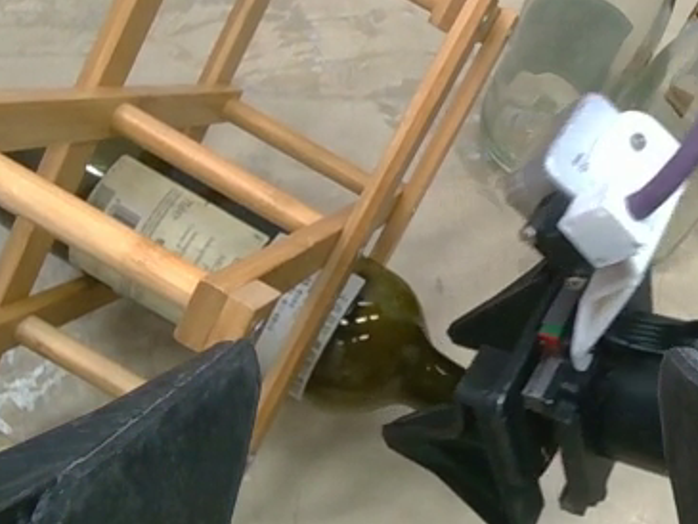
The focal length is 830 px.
The distance between the lens and point (551, 153) is 0.230 metres.
Point (637, 331) has a depth from the camera of 0.279 metres.
In camera coordinates, point (165, 167) has a depth of 0.401 metres.
From the viewpoint of this photo, point (622, 360) is 0.275 metres away.
From where the picture was taken, point (551, 337) is about 0.265 metres away.
Looking through the camera, point (677, 377) is about 0.129 metres away.
